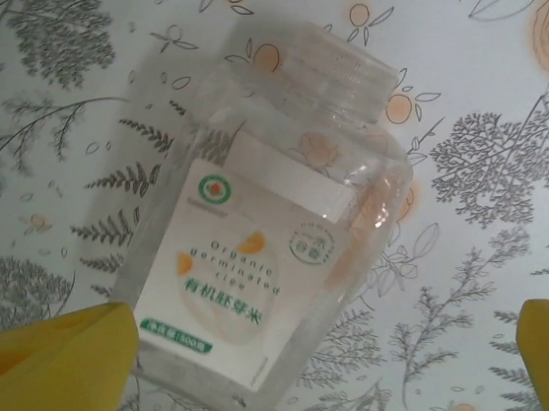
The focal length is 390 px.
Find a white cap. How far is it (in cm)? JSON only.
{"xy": [336, 70], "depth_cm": 16.4}
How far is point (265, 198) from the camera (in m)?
0.131
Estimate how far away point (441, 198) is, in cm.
18.0
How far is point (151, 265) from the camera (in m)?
0.146
